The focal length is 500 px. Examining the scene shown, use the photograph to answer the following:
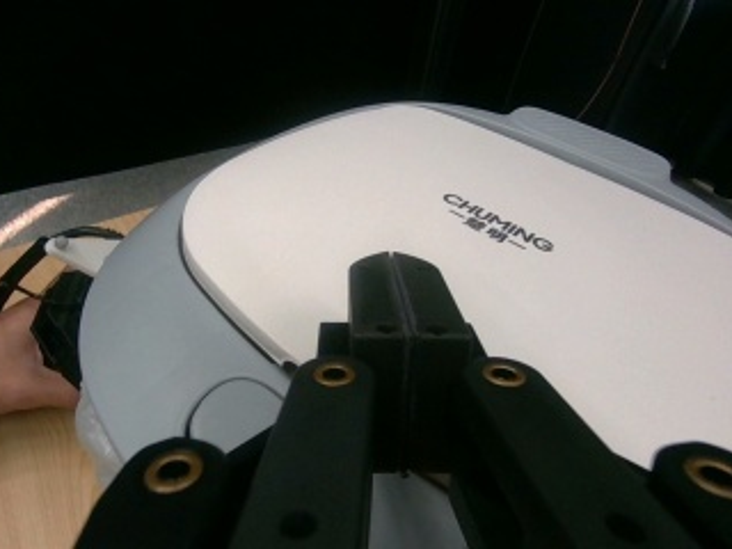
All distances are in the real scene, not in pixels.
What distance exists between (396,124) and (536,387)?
0.16 m

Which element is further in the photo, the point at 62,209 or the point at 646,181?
the point at 62,209

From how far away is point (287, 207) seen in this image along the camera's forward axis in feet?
0.52

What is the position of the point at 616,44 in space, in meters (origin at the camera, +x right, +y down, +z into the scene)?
(0.640, -0.590, 1.303)

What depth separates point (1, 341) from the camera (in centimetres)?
30.6

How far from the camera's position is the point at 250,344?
11.6cm

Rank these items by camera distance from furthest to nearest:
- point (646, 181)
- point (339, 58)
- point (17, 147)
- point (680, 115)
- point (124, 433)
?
point (680, 115) → point (339, 58) → point (17, 147) → point (646, 181) → point (124, 433)

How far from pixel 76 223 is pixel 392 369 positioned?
1.43m

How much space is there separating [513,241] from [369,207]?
48 millimetres

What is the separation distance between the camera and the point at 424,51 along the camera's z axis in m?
1.47

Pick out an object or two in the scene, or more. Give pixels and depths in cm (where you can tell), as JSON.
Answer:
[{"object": "lid", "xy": [545, 300]}, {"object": "round release button", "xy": [227, 406], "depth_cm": 10.5}]

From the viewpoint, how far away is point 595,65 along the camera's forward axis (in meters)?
1.36

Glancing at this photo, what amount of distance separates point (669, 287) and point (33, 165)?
1470mm

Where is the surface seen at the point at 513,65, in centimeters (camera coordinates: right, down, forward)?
(42.2, -60.3, 145.0)

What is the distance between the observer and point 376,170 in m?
0.18

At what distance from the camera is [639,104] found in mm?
1526

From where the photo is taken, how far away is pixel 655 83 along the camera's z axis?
4.914 ft

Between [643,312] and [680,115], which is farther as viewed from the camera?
[680,115]
